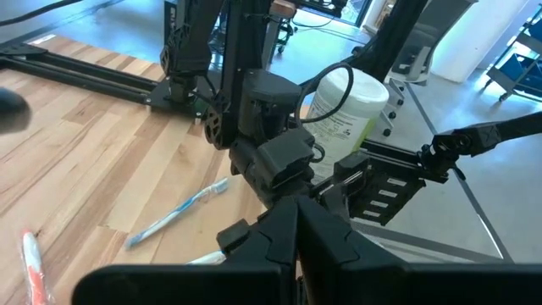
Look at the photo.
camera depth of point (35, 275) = 30.8 cm
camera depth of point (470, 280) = 3.5 cm
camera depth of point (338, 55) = 360.6 cm
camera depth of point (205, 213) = 43.1 cm
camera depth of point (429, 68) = 221.1 cm
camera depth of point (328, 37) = 408.0 cm
